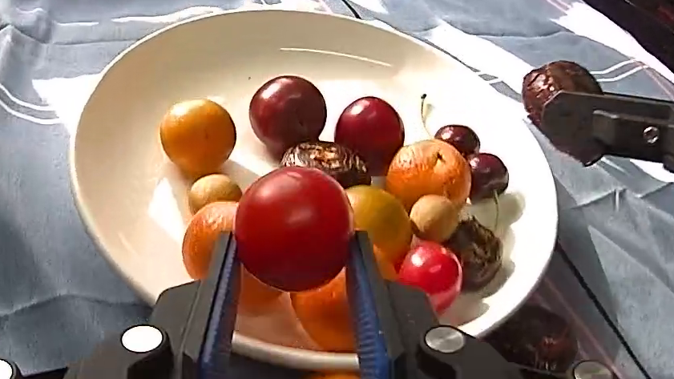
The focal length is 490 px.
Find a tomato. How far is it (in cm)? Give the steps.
Pixel: (295, 229)
Opposite edges: (293, 167), (293, 293)
Apparent span = 293 - 167 = 126 px
Real span: about 3.0 cm
Distance = focal length * real span / apparent span = 490 * 3.0 / 126 = 11.7 cm
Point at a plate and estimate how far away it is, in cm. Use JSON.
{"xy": [103, 161], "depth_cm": 22.6}
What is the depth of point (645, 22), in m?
0.90
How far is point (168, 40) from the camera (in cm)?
30.1
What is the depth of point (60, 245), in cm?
19.5
